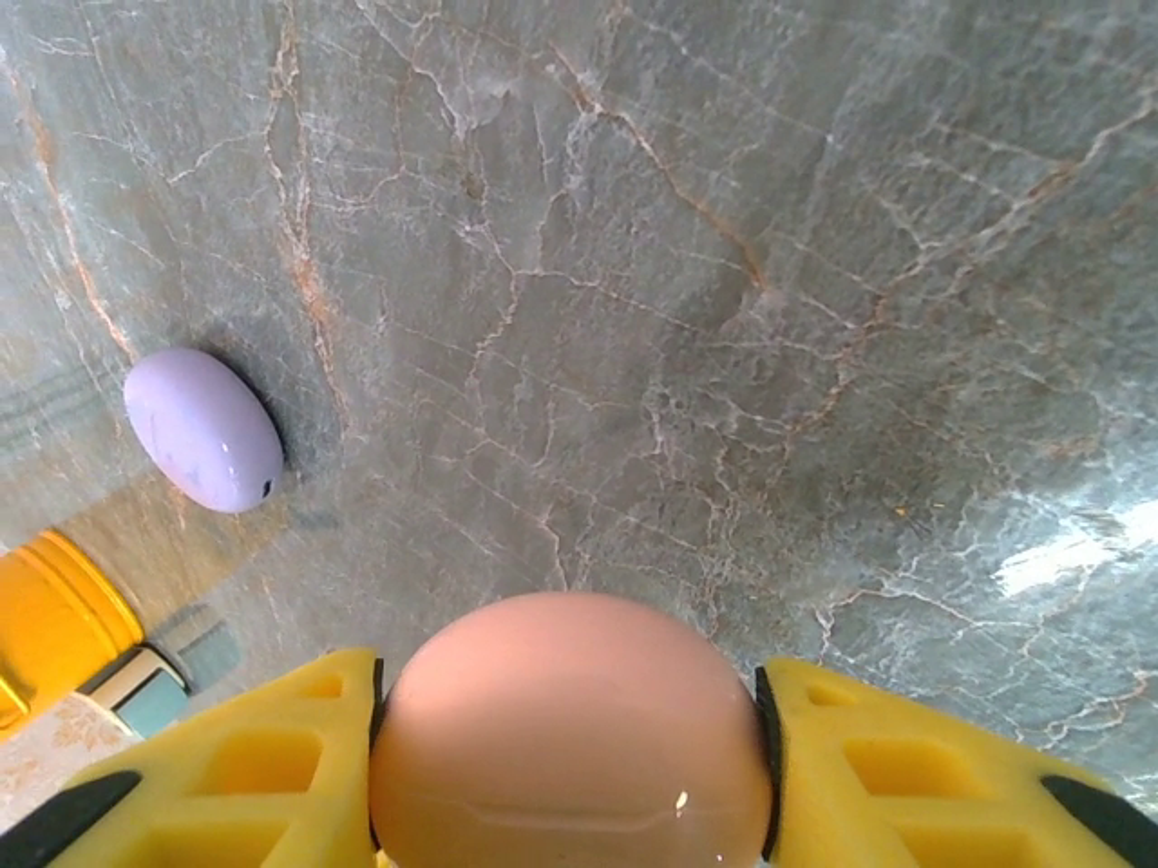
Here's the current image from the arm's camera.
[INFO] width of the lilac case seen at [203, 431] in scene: 4.8 cm.
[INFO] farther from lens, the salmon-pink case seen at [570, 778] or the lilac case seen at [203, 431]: The lilac case.
